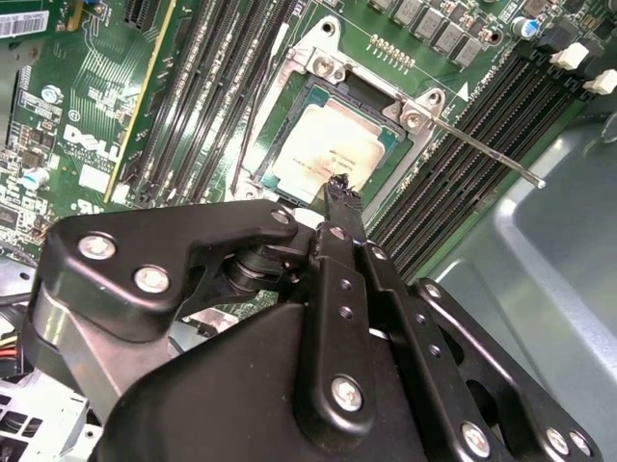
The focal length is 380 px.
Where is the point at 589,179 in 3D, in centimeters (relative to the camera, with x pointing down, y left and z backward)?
(-2.1, -12.2, -16.3)

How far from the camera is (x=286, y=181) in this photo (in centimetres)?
18.4

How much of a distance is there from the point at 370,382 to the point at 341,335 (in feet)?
0.036

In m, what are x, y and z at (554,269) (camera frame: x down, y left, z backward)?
(0.017, -0.104, -0.158)

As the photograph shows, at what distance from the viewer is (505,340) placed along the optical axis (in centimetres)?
16.1

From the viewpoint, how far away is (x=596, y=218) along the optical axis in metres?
0.153

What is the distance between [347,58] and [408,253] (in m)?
0.109

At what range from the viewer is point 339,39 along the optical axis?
0.157 m

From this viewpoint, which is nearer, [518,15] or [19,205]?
[518,15]

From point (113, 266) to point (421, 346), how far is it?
6.5cm

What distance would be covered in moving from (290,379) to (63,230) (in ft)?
0.162

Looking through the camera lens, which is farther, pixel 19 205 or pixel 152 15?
pixel 19 205

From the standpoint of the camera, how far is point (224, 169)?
18.6 centimetres

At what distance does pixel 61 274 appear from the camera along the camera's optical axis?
0.212ft

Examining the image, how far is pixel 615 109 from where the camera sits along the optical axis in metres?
0.162

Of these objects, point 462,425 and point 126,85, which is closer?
point 462,425

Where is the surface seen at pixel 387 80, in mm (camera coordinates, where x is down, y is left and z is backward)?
(-65, -35, -166)

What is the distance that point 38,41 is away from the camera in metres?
0.135

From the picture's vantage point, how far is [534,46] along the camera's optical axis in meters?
0.148

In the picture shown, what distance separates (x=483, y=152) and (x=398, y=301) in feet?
0.371

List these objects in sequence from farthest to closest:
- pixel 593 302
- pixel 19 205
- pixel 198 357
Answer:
pixel 19 205, pixel 593 302, pixel 198 357

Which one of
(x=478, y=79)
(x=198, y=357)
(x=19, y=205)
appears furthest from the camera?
(x=19, y=205)

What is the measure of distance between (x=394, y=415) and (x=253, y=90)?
0.463 feet
